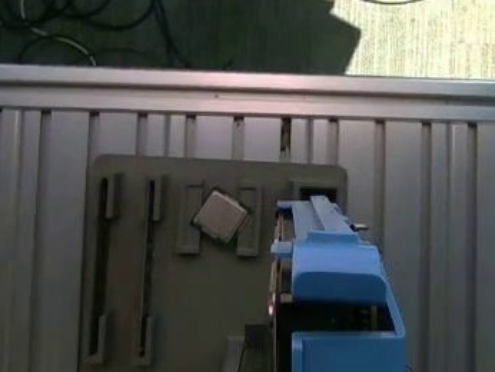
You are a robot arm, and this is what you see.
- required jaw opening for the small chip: 0.035 meters
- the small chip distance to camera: 0.449 meters
